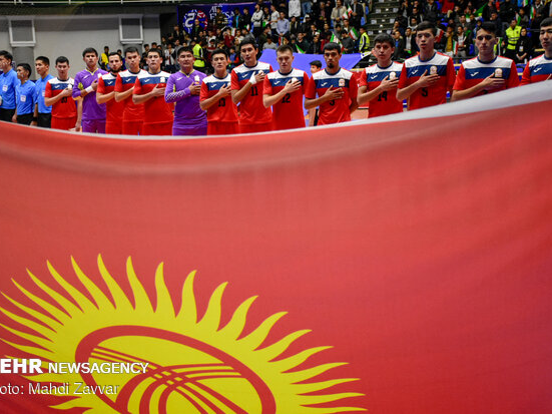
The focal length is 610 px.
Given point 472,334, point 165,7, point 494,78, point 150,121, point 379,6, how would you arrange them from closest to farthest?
1. point 472,334
2. point 494,78
3. point 150,121
4. point 379,6
5. point 165,7

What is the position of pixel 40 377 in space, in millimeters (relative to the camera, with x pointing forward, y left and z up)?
(2390, 927, -670)

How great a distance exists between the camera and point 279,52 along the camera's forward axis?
6.47 meters

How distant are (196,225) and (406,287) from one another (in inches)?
29.7

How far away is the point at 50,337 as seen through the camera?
2353 millimetres

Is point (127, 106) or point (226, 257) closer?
point (226, 257)

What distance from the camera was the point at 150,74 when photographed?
7766mm

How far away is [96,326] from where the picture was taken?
7.49 feet

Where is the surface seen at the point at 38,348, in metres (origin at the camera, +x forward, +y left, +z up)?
(2.38, 0.93, -0.55)

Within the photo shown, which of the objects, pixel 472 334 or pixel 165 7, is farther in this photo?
pixel 165 7

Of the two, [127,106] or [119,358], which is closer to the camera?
[119,358]

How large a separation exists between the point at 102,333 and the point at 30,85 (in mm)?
8751

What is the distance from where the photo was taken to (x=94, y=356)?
7.58 feet

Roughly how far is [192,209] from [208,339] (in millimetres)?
475

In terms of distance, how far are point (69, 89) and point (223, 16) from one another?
1902cm

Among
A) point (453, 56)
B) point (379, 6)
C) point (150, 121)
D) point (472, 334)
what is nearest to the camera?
point (472, 334)

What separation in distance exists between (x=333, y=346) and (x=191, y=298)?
53cm

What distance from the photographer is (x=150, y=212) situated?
217 cm

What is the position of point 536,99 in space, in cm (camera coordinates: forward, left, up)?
(195, -83, 34)

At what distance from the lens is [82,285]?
2264 mm

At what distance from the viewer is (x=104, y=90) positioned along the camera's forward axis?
27.2ft

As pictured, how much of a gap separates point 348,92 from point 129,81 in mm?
3052

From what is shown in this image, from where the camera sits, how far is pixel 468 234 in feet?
6.59
